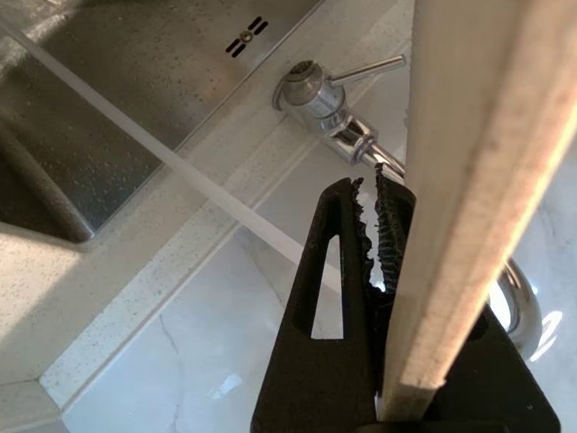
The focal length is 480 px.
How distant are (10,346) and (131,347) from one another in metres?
0.123

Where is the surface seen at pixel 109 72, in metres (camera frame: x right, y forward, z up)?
(-0.181, 0.495, 0.148)

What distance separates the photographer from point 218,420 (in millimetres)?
548

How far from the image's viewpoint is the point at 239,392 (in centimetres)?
54.9

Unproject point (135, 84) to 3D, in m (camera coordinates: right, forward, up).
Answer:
(-0.155, 0.492, 0.134)

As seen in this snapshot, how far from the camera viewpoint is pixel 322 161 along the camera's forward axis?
564mm

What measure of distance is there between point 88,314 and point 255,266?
18.8 centimetres

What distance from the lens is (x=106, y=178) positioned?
0.482 metres

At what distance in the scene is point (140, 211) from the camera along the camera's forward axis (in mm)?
475

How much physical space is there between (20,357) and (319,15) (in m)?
0.455

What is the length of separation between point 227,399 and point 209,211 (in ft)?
0.709

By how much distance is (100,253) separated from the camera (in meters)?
0.473

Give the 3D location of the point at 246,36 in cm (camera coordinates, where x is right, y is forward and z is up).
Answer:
(-4.2, 48.7, 18.5)

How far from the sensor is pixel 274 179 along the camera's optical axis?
57.2 cm

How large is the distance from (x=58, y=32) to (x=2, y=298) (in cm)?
27.6

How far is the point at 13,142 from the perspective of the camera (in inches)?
19.34

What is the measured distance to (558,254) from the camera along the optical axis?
523 mm

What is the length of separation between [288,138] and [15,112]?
0.929ft
